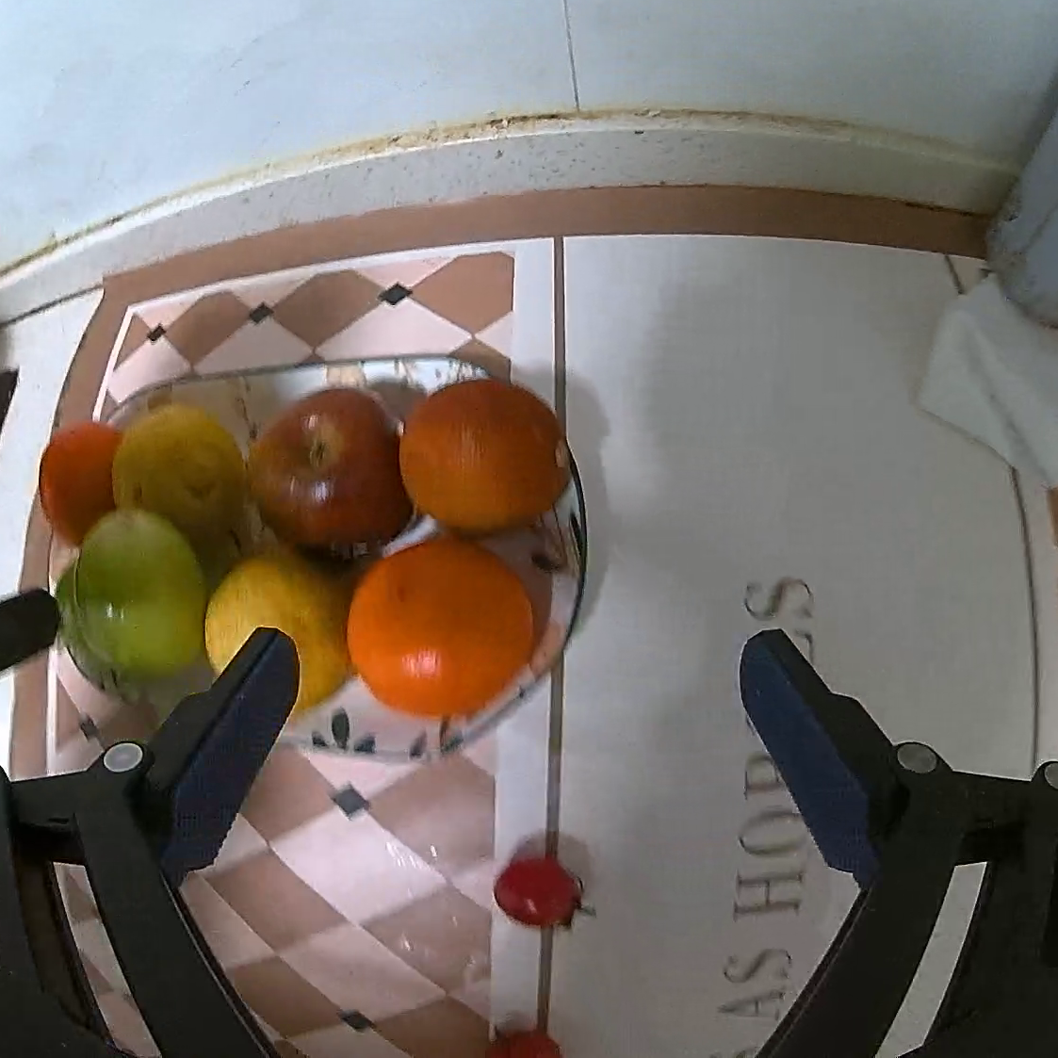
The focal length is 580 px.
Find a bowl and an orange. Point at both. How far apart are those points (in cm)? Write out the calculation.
Bowl: pixel (577, 493), depth: about 20.6 cm
Orange: pixel (438, 627), depth: about 16.9 cm
Difference in the image plane: about 6.0 cm
Depth difference = 20.6 - 16.9 = 3.7 cm
Straight-line distance = sqrt(difference in the image plane^2 + depth difference^2) = sqrt(6.0^2 + 3.7^2) = 7.0 cm
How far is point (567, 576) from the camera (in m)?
0.200
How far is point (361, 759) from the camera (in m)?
0.212
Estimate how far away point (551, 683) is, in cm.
21.3
